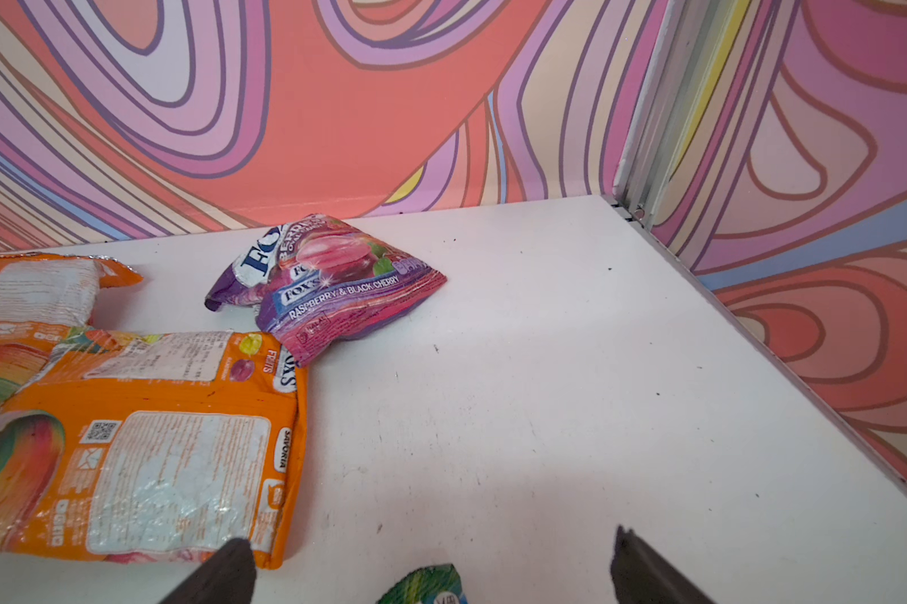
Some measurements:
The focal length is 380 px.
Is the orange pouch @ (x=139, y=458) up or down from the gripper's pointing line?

down

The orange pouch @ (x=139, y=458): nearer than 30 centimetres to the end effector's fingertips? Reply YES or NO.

YES

